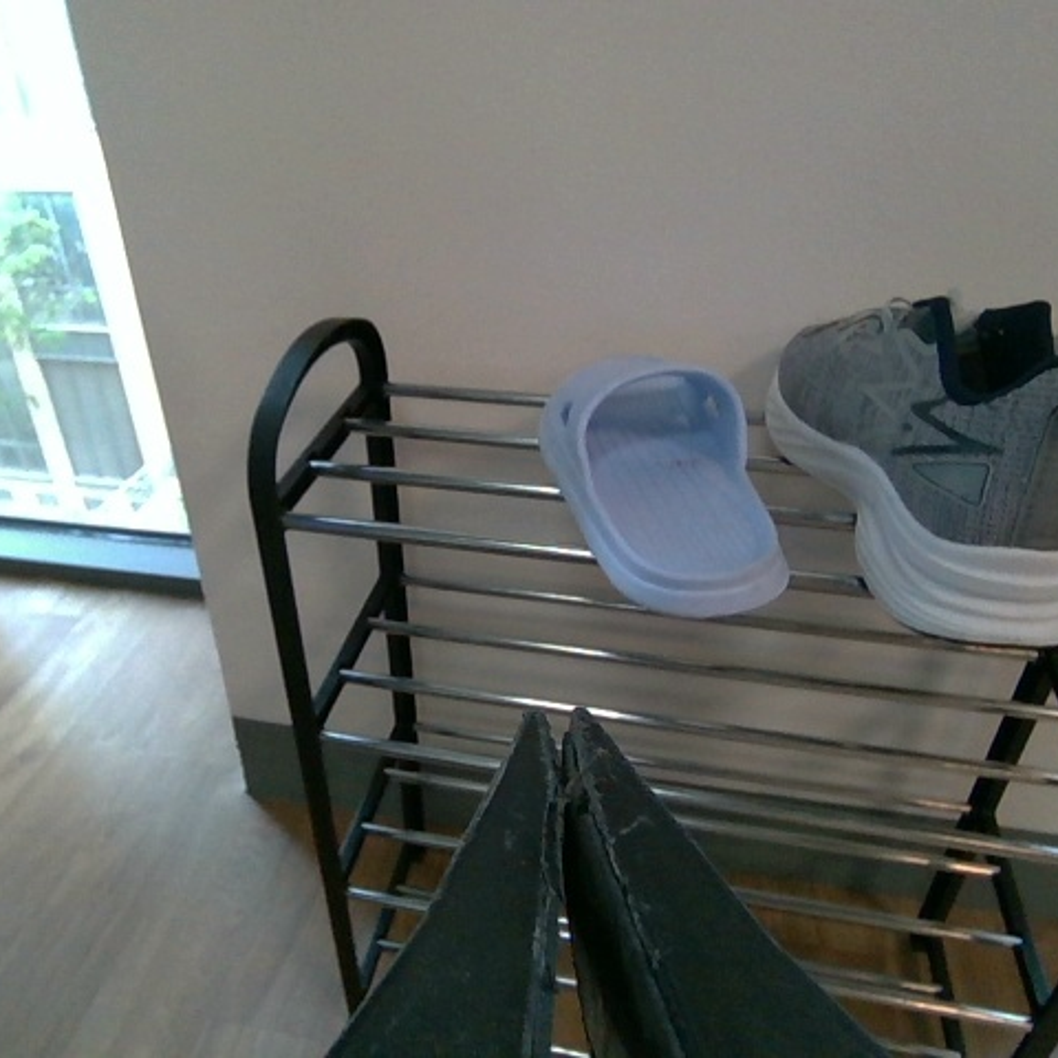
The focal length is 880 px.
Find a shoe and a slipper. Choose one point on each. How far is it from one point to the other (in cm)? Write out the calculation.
Shoe: at (959, 439), depth ≈ 33.7 cm
Slipper: at (642, 430), depth ≈ 48.9 cm
Offset in the image plane ≈ 9.9 cm
Depth offset = 48.9 - 33.7 = 15.2 cm
Distance = √(offset in the image plane² + depth offset²) = √(9.9² + 15.2²) = 18.1 cm
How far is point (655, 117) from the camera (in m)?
0.498
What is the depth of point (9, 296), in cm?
122.8
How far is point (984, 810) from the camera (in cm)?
68.3
